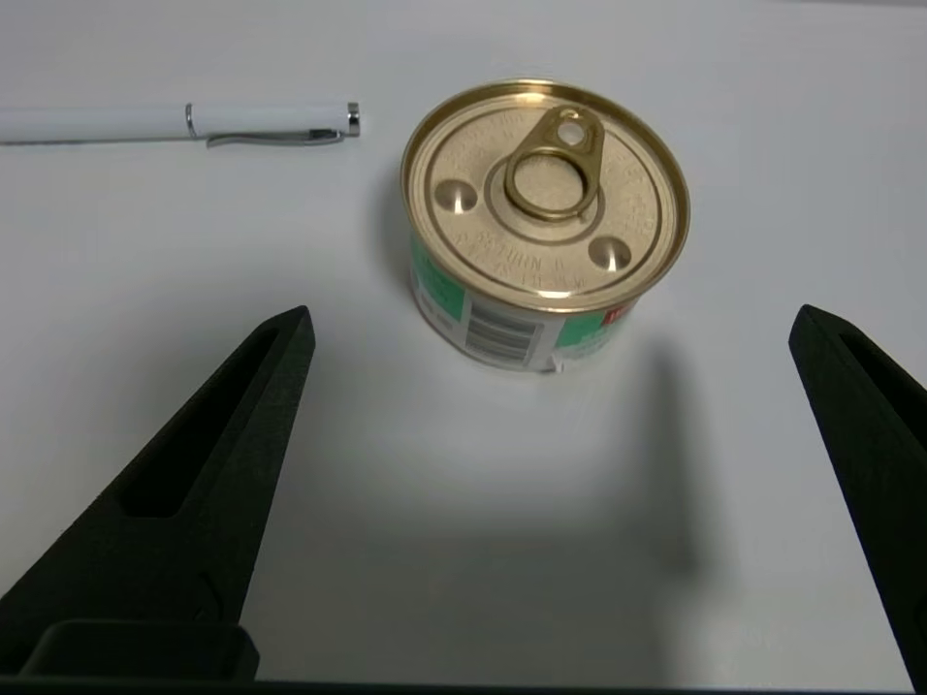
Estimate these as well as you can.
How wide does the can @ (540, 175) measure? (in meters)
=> ~0.068 m
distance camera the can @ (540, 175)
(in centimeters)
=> ~15.2 cm
